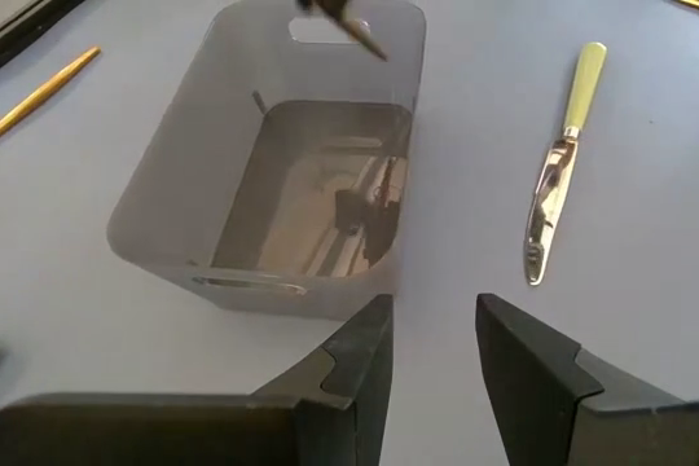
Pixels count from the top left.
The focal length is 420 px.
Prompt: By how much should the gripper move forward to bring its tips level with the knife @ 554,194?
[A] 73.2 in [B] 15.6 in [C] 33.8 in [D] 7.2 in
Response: D

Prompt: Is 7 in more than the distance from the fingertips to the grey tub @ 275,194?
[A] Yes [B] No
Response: B

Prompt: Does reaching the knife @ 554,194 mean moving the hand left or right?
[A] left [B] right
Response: B

